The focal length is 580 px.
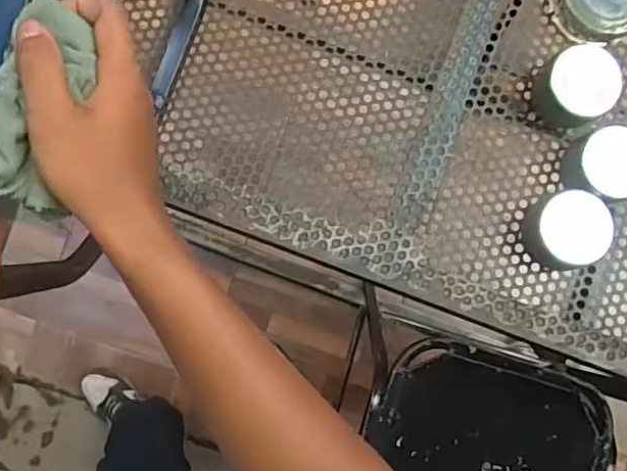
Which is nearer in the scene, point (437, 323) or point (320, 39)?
point (320, 39)

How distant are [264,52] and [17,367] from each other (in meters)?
1.038

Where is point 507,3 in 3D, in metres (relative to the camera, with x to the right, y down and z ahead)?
(0.218, -0.261, 0.671)

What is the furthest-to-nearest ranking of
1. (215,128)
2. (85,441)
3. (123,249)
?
(85,441) > (215,128) > (123,249)

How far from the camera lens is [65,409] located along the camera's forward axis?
1.302m

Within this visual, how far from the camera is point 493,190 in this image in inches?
25.56

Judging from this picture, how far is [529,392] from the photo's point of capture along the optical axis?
895mm

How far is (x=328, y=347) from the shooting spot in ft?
4.262

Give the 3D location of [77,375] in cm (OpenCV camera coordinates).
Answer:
(-54.2, 32.1, 131.8)

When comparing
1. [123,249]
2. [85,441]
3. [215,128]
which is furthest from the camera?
[85,441]

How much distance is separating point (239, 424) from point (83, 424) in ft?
3.703

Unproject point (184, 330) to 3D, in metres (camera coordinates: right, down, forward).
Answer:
(-0.071, 0.052, 0.318)

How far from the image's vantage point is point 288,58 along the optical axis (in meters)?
0.668

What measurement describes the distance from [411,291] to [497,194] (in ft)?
0.477

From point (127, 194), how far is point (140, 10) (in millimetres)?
432

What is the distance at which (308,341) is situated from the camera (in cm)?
132.5

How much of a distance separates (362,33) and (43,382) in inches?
43.07

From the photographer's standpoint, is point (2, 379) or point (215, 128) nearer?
point (215, 128)

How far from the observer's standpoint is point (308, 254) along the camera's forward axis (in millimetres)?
641

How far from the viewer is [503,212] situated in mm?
647

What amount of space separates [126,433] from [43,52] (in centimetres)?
100.5

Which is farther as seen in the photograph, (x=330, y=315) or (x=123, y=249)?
(x=330, y=315)

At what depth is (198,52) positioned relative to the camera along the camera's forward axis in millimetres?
660
